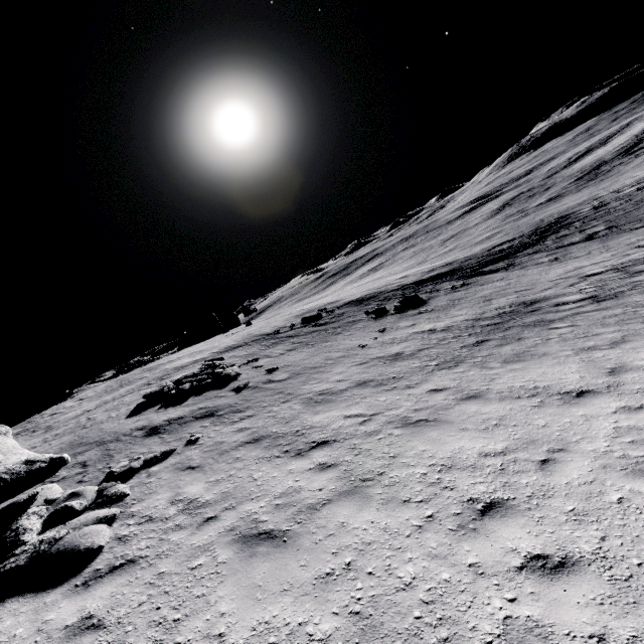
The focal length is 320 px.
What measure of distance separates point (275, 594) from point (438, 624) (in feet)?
6.61

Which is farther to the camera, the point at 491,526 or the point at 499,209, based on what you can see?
the point at 499,209

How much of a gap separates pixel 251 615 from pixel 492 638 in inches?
106

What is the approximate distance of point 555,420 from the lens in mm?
6336

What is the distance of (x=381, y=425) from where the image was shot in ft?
26.4

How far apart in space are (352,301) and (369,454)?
83.0 feet

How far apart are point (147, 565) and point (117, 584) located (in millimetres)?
433

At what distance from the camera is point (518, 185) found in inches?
3027

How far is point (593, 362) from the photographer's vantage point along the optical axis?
848cm

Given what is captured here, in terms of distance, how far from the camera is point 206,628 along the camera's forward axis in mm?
3902

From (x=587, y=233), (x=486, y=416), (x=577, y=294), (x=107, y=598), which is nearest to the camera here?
(x=107, y=598)

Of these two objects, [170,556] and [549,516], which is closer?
[549,516]

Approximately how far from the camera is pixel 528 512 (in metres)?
4.35

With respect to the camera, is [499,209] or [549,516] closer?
[549,516]

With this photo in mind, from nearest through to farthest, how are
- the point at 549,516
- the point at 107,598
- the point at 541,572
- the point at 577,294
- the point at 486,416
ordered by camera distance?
the point at 541,572
the point at 549,516
the point at 107,598
the point at 486,416
the point at 577,294

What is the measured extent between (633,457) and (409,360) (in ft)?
27.2

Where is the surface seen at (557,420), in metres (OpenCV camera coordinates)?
(4.63, 1.93, 6.32)

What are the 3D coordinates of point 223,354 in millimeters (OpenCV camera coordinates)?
(-7546, 2515, 24766)

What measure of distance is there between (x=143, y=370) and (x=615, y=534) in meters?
36.6

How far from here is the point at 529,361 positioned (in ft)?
31.7

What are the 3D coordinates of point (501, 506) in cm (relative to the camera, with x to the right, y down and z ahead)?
(255, 262, 457)

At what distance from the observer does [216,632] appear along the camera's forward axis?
382cm

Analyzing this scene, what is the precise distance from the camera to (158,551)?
5539mm
